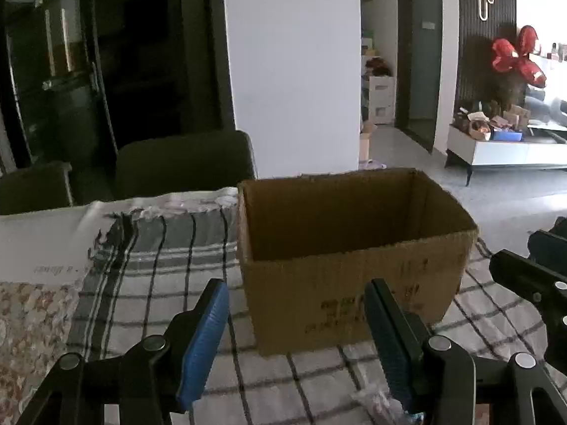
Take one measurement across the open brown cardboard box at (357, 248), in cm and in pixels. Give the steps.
Physical size ≈ 20.4 cm
Opposite edges: (351, 171), (365, 341)
Size in the image = √((365 - 351)² + (341 - 171)²) = 171 px
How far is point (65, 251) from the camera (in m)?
0.488
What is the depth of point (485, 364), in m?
0.067
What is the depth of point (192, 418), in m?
0.248
